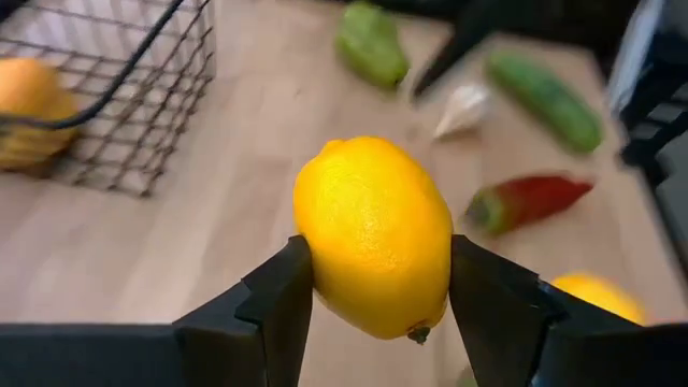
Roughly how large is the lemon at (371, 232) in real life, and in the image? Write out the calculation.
Real size ≈ 6.0 cm
Edge pixels: (366, 333), (376, 137)
Apparent size = sqrt((376 - 366)^2 + (333 - 137)^2) = 196 px
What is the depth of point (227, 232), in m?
0.284
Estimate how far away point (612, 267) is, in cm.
31.2
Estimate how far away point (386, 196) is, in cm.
9.7
